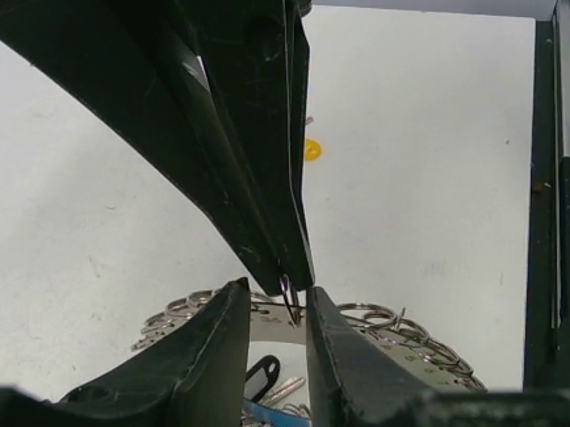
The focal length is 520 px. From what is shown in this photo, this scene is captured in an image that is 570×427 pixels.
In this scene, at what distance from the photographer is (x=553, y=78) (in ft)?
1.540

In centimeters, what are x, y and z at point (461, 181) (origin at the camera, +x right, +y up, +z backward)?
(13.5, 2.4, -39.5)

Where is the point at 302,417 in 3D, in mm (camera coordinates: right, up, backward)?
(10, -116, -290)

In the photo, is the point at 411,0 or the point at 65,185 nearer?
the point at 65,185

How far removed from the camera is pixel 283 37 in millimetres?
100

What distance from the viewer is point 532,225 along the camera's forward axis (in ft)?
1.190

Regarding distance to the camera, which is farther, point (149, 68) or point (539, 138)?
point (539, 138)

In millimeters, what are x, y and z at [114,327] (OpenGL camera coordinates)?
(-114, -76, -343)

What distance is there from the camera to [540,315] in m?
0.320

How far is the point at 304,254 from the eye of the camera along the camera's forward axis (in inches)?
5.59

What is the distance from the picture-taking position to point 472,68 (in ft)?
1.593

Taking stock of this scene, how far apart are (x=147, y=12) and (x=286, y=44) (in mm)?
27

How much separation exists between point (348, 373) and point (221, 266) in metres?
0.290

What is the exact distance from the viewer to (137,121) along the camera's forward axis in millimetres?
111

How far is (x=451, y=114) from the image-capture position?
1.466 feet

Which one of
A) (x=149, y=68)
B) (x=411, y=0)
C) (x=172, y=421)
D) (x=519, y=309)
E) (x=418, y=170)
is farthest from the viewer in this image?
(x=411, y=0)

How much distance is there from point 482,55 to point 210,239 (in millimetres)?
319

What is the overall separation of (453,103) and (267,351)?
27.9cm

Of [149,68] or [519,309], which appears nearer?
[149,68]

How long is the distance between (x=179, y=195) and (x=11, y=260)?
0.136 m

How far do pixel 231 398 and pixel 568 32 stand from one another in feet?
1.796

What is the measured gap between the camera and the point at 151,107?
10.9 centimetres

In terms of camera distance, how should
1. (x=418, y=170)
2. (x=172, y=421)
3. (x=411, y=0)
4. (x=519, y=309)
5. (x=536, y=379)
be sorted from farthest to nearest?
(x=411, y=0) → (x=418, y=170) → (x=519, y=309) → (x=536, y=379) → (x=172, y=421)
